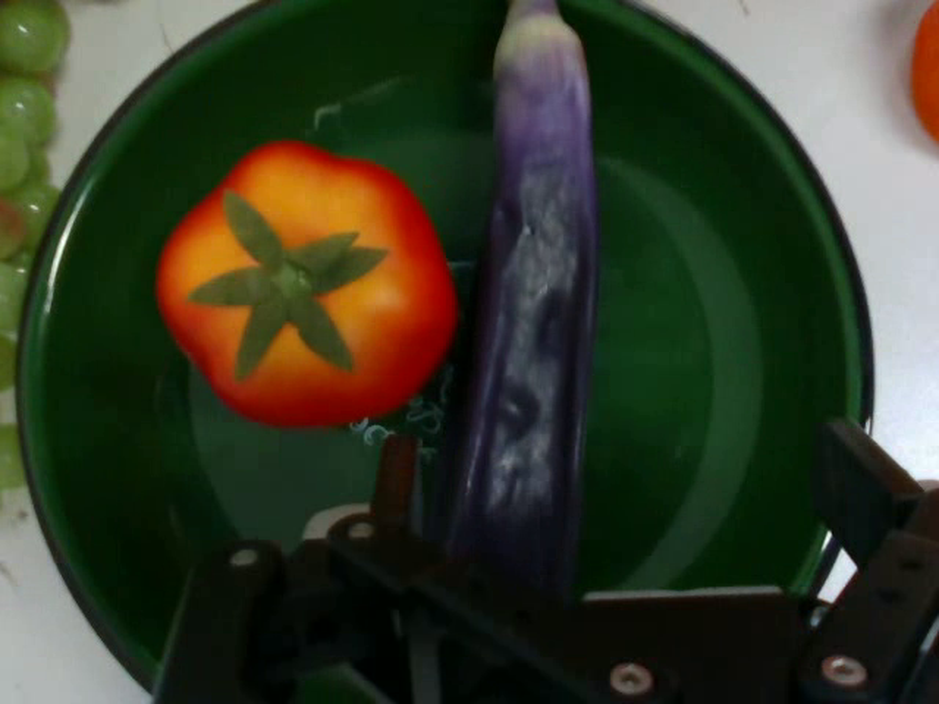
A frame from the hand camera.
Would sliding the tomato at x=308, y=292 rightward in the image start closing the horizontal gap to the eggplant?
yes

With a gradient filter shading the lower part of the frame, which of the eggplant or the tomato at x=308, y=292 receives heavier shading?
the eggplant

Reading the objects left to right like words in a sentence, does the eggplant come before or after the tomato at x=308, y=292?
after

